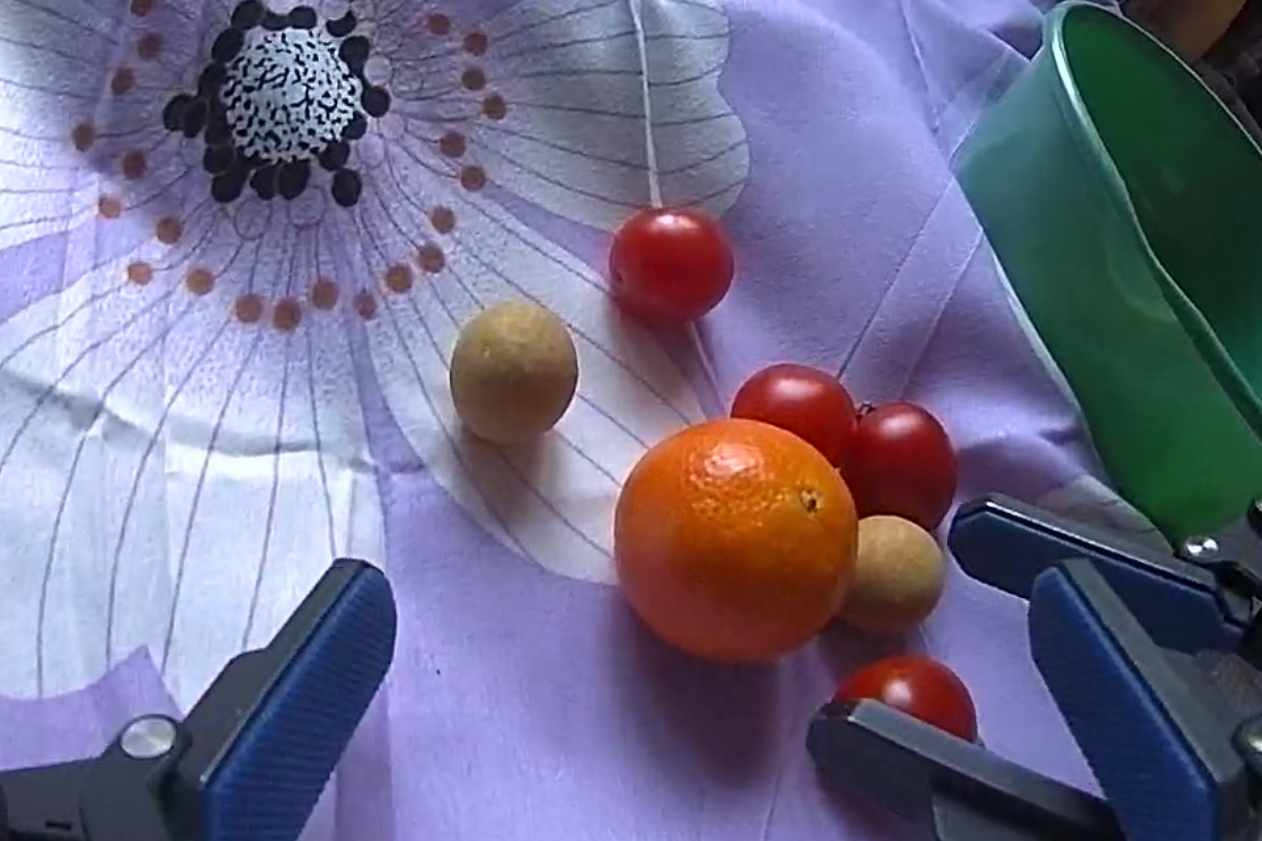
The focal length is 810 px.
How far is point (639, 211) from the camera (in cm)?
19.8
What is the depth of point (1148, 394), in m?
0.189
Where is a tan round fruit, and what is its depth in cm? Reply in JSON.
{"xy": [513, 358], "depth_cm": 14.4}
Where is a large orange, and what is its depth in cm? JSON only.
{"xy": [732, 530], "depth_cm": 13.1}
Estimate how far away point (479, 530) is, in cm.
14.6
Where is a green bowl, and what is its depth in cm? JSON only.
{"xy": [1183, 358], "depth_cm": 17.6}
